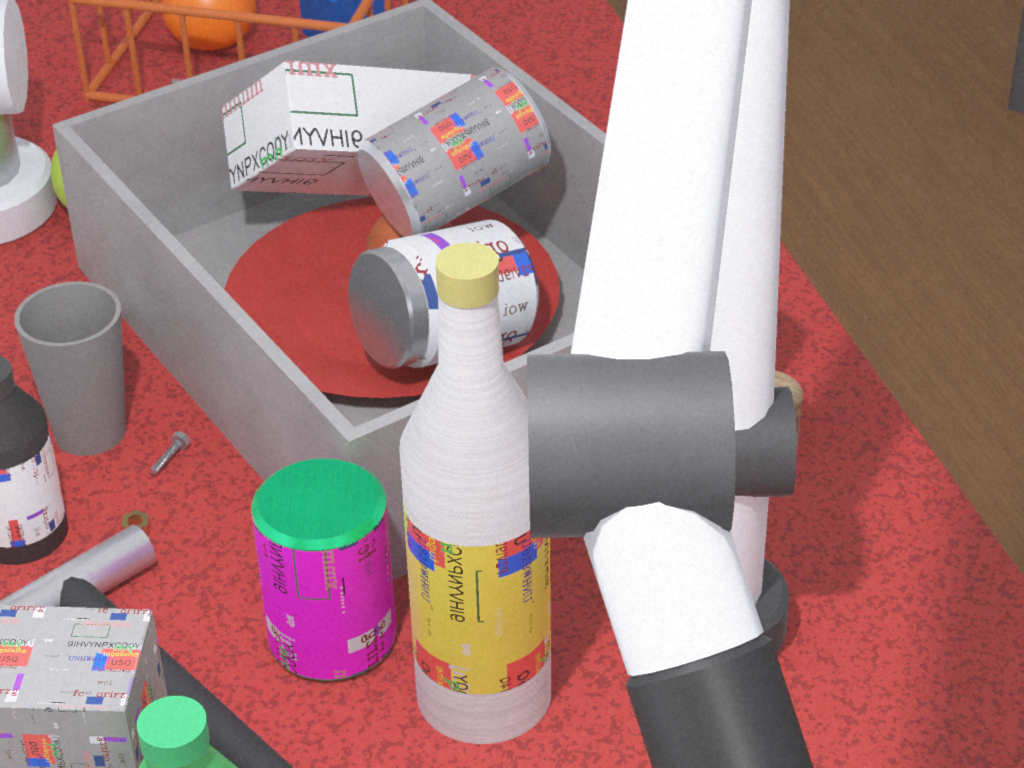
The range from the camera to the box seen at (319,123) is 1.41 m.
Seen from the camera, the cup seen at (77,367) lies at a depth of 1.31 m.
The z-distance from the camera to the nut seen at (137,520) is 1.31 m.
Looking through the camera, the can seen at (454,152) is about 1.37 m away.
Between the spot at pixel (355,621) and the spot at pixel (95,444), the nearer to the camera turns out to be the spot at pixel (355,621).
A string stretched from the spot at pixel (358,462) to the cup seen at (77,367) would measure 0.22 m.
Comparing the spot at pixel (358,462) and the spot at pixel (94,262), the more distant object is the spot at pixel (94,262).
